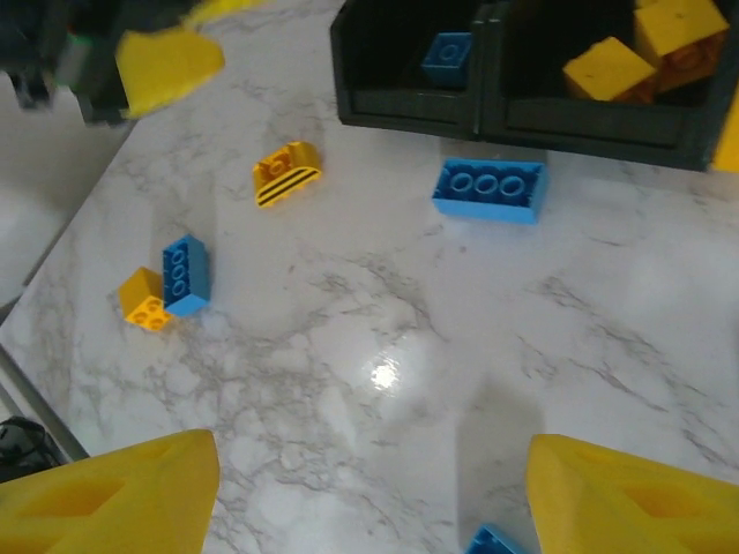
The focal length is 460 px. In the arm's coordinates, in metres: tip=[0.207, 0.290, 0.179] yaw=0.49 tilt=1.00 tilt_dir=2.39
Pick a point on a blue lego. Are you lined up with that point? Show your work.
Blue lego: pixel (186, 256)
Spot straight below the gripper: (523, 494)
Error right in the picture: about -0.246 m
Error up in the picture: about 0.188 m
Picture right, in the arm's axes = (cos(yaw), sin(yaw)) = (cos(0.49), sin(0.49)) = (0.882, 0.471)
Picture up, in the arm's axes = (-sin(yaw), cos(yaw)) = (-0.471, 0.882)
Move = error right * picture right + error up * picture up = -0.246 * (0.882, 0.471) + 0.188 * (-0.471, 0.882) = (-0.306, 0.050) m
Target = tip + move = (0.207, 0.290) + (-0.306, 0.050) = (-0.099, 0.340) m
Distance to move = sqrt((-0.306)^2 + 0.050^2) = 0.310 m
Lined up (within 0.02 m)? 0.310 >= 0.02, so no
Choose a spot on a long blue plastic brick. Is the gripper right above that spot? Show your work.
Long blue plastic brick: pixel (497, 191)
Spot straight below the gripper: (523, 494)
Error right in the picture: about 0.014 m, after correcting for the viewing angle (in raw pixels, the point is left of the landing spot)
Error up in the picture: about 0.165 m
Picture right, in the arm's axes = (cos(yaw), sin(yaw)) = (cos(0.49), sin(0.49)) = (0.882, 0.471)
Picture up, in the arm's axes = (-sin(yaw), cos(yaw)) = (-0.471, 0.882)
Move = error right * picture right + error up * picture up = 0.014 * (0.882, 0.471) + 0.165 * (-0.471, 0.882) = (-0.065, 0.152) m
Target = tip + move = (0.207, 0.290) + (-0.065, 0.152) = (0.142, 0.442) m
Distance to move = sqrt((-0.065)^2 + 0.152^2) = 0.165 m
Lined up (within 0.02 m)? 0.165 >= 0.02, so no
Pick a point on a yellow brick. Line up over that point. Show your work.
Yellow brick: pixel (609, 72)
Spot straight below the gripper: (523, 494)
Error right in the picture: about 0.087 m
Error up in the picture: about 0.211 m
Picture right, in the arm's axes = (cos(yaw), sin(yaw)) = (cos(0.49), sin(0.49)) = (0.882, 0.471)
Picture up, in the arm's axes = (-sin(yaw), cos(yaw)) = (-0.471, 0.882)
Move = error right * picture right + error up * picture up = 0.087 * (0.882, 0.471) + 0.211 * (-0.471, 0.882) = (-0.023, 0.227) m
Target = tip + move = (0.207, 0.290) + (-0.023, 0.227) = (0.184, 0.517) m
Distance to move = sqrt((-0.023)^2 + 0.227^2) = 0.228 m
Lined up to begin with (within 0.02 m)? 0.228 >= 0.02, so no
